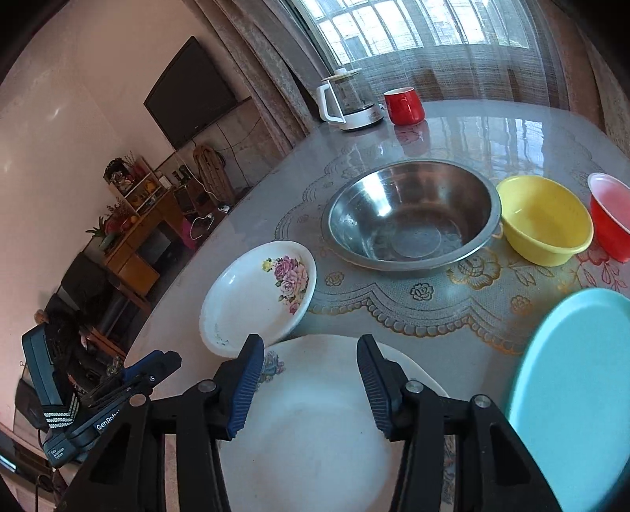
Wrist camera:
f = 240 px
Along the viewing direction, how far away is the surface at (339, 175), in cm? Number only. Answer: 41.2
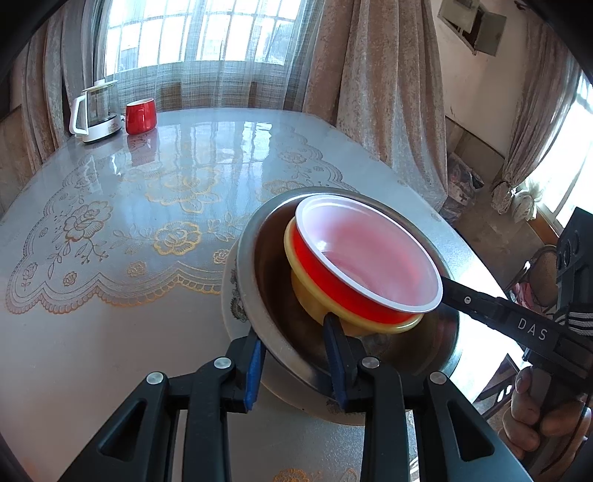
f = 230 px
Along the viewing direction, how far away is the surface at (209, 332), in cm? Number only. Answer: 17.0
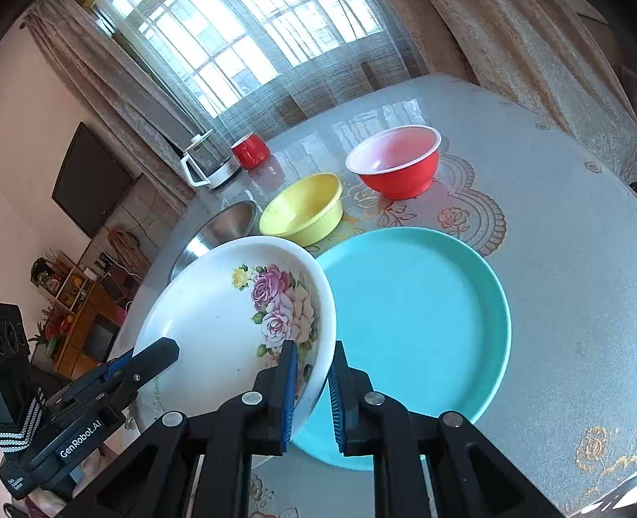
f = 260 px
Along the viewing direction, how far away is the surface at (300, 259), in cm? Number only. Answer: 14.2
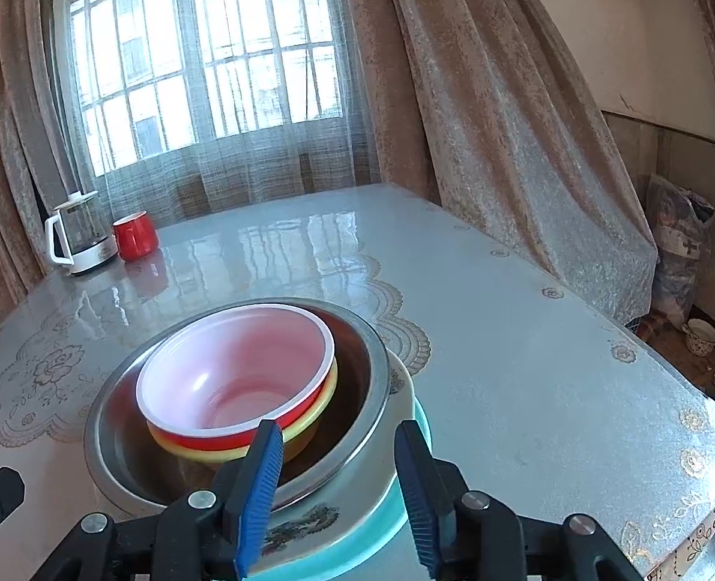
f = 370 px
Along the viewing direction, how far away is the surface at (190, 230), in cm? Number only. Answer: 79.3
